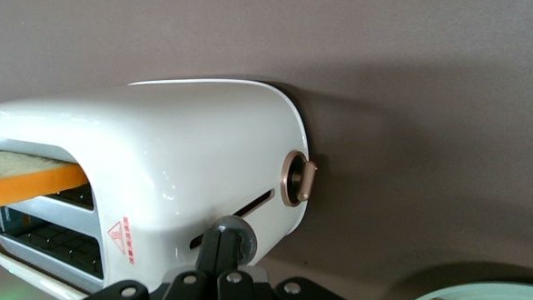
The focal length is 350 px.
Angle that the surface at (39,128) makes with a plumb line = 72 degrees
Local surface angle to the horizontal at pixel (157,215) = 32 degrees
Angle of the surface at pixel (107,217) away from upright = 87 degrees
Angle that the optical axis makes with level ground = 58 degrees
